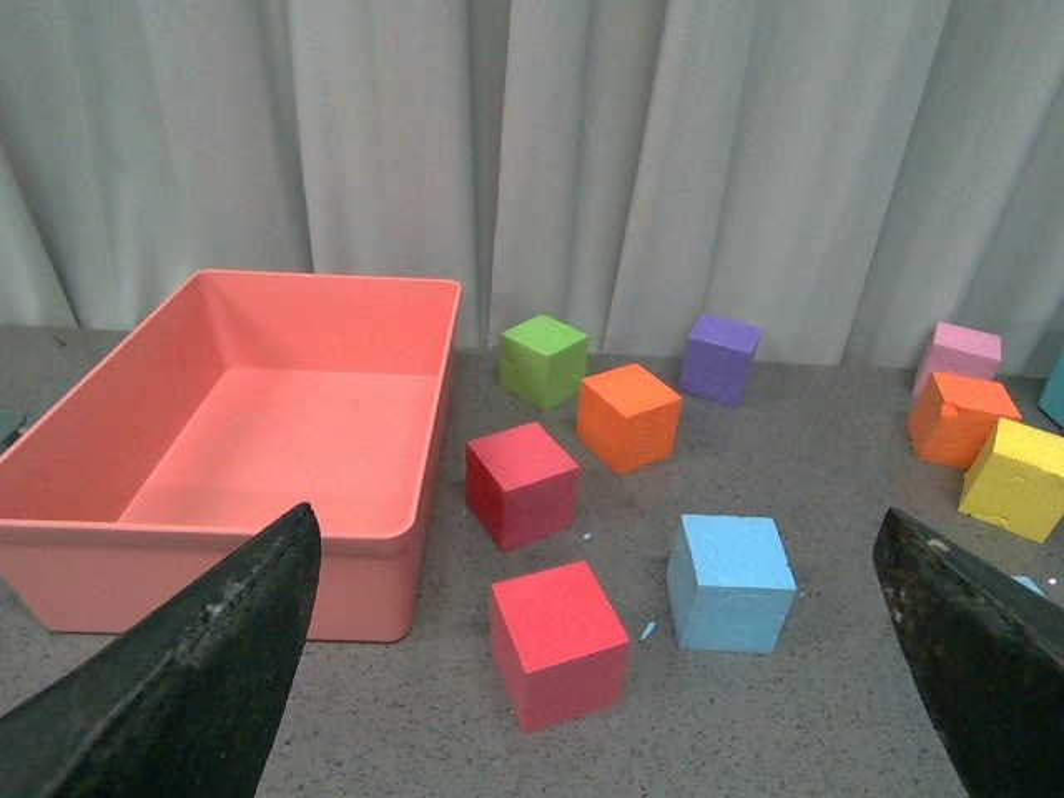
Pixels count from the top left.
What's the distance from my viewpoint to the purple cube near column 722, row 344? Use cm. I'd estimate 63.7 cm.
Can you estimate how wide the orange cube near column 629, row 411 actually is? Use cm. Looks like 8.7 cm.
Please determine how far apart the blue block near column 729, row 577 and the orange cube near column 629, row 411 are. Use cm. Around 18.0 cm.
